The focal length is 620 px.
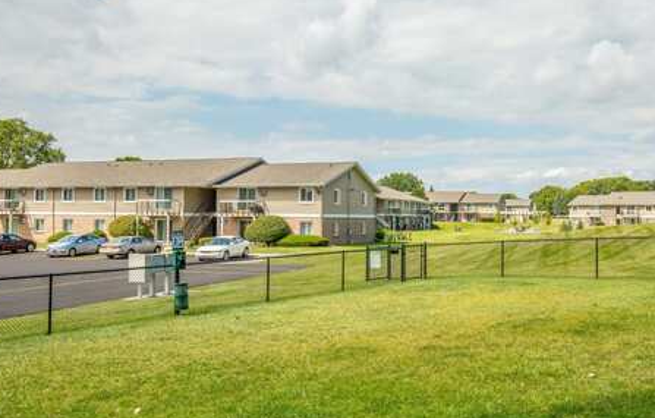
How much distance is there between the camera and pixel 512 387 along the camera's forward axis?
7.23m

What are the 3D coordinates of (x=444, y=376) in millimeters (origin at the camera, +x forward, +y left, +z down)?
(7873, -1513, 2153)

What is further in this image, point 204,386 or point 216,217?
point 216,217

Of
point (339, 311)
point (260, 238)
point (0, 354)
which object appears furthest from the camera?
point (260, 238)

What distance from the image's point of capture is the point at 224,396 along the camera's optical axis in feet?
24.3

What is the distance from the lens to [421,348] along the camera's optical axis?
9545 millimetres

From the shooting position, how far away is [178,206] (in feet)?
181

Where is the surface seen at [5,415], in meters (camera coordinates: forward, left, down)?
(7.16, 3.51, 2.26)

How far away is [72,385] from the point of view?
833cm

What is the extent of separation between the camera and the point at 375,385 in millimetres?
7571

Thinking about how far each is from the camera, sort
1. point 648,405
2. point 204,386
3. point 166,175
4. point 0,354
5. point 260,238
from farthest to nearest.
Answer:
point 166,175
point 260,238
point 0,354
point 204,386
point 648,405

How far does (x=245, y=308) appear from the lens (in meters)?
15.4

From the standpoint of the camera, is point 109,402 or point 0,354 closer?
point 109,402

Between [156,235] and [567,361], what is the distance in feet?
169

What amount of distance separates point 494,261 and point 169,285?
1591 cm

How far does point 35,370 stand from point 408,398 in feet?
18.2

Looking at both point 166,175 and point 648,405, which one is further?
point 166,175

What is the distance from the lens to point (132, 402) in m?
7.42

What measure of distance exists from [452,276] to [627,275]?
6.42 meters

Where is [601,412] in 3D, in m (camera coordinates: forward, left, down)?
(6.20, -2.84, 2.12)

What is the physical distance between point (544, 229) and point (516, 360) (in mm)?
71423

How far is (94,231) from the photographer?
5856 centimetres

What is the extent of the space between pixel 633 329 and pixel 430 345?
3738 mm
